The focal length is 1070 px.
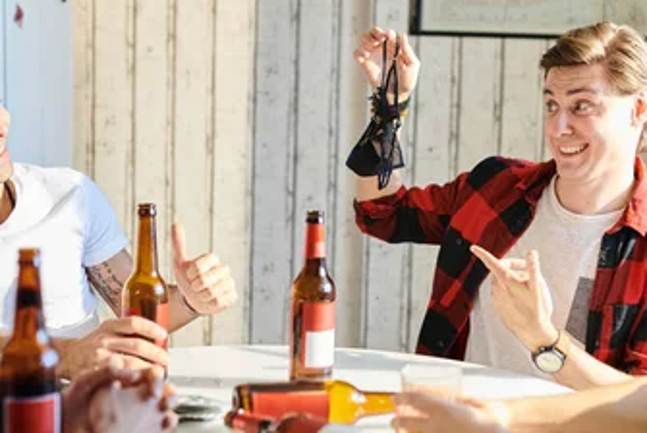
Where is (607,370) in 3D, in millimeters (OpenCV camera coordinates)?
(484, 262, 1802)

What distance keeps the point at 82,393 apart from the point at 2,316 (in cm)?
87

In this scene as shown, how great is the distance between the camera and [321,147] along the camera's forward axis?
3535mm

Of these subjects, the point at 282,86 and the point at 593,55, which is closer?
the point at 593,55

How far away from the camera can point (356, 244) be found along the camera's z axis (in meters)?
3.53

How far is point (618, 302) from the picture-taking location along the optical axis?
2002mm

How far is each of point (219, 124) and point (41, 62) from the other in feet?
1.96

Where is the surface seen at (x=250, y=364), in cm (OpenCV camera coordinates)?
(-13, 25, 184)

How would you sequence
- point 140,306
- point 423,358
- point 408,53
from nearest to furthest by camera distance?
point 140,306, point 423,358, point 408,53

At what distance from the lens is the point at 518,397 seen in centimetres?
161

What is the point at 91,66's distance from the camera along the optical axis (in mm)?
3622

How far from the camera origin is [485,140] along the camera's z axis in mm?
3454

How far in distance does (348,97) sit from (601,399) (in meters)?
2.17

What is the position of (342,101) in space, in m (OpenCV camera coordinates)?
(0.06, -0.38, 3.51)

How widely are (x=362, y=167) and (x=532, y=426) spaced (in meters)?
1.06

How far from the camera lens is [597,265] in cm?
205

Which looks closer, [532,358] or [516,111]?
[532,358]

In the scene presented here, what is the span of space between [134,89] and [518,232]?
1.80 m

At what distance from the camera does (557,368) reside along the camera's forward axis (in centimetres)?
179

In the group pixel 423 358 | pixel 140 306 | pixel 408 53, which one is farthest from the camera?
pixel 408 53

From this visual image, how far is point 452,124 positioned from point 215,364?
1.82 m

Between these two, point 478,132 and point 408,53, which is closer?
point 408,53

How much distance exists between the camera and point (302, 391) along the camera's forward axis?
1361 millimetres
